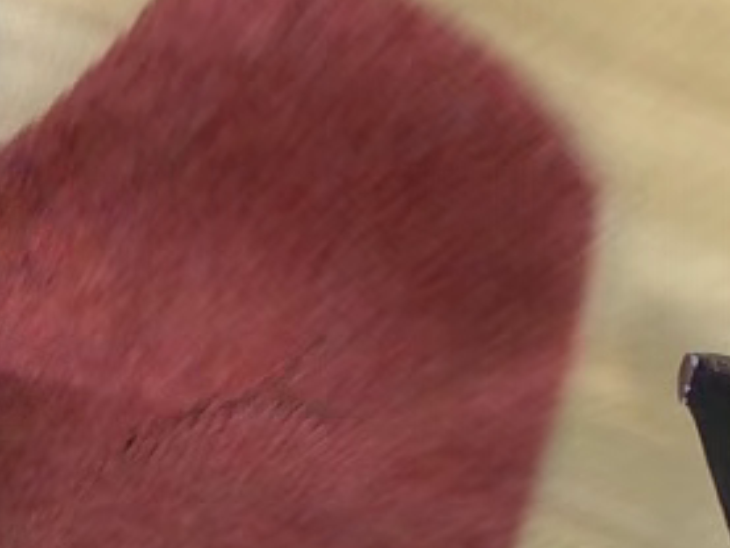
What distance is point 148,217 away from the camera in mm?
103

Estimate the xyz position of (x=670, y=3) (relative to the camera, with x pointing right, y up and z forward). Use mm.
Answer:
(34, 30, 120)

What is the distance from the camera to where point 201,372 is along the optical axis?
10.5cm

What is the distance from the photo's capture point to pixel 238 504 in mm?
107

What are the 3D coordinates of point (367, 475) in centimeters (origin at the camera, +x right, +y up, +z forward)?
(0.0, -2.1, 11.0)

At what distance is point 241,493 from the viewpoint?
107mm

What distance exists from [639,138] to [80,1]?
0.205 feet

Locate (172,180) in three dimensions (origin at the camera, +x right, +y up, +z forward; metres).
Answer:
(-0.020, 0.009, 0.104)

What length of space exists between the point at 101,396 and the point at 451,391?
37 millimetres

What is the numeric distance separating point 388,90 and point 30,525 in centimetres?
5.8

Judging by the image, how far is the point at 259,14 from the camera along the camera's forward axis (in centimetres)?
10.7

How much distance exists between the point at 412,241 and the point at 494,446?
2.4cm

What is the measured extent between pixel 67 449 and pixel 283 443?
22mm

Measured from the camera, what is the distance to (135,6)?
0.107 meters

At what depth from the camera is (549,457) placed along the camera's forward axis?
0.115 m

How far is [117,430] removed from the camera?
0.341 feet

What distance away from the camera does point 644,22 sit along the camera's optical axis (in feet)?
0.390

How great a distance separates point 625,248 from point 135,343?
0.055m
